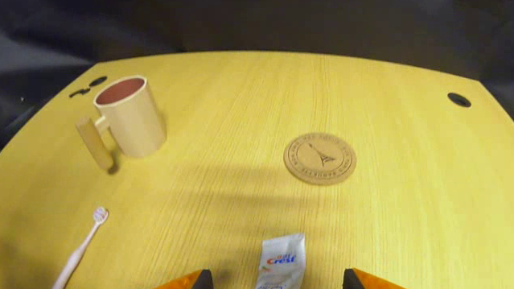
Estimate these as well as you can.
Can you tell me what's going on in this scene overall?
A few everyday items are spread out on a light wooden table, seen from a gripper whose orange and black fingertips show at the bottom edge. There is a cream mug with a reddish inside, a white toothbrush, a round brown coaster with a tower design, and a white Crest item near the fingers. The area behind the table is dark.
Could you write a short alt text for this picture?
A robot gripper's view of a light wooden table with a mug, a toothbrush, a round coaster and a Crest toothpaste item.
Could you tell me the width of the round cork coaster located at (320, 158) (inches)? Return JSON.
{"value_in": 3.8}
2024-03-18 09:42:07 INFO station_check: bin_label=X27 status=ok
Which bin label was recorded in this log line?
X27
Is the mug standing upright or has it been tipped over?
The mug is standing upright.
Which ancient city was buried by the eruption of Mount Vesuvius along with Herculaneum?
Pompeii was buried along with Herculaneum in the year 79 AD.
